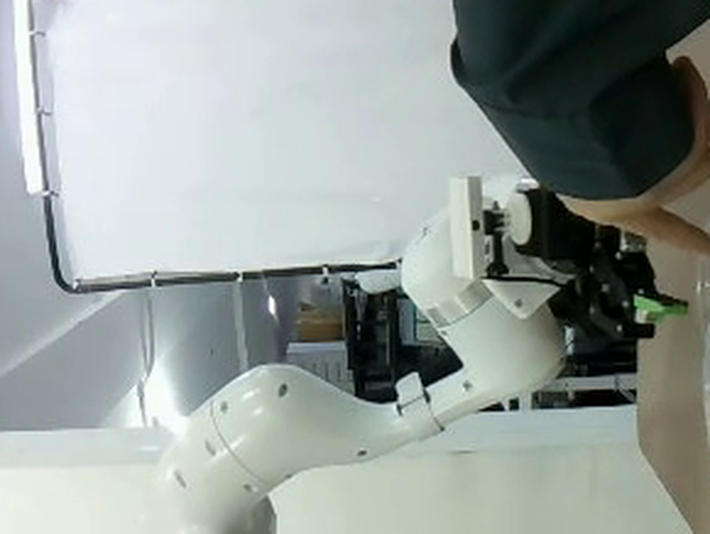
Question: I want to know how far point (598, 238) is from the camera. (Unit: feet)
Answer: 2.1 feet

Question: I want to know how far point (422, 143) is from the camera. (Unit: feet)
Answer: 8.0 feet

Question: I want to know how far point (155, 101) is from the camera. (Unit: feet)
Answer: 8.2 feet

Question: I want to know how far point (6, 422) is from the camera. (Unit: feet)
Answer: 10.0 feet

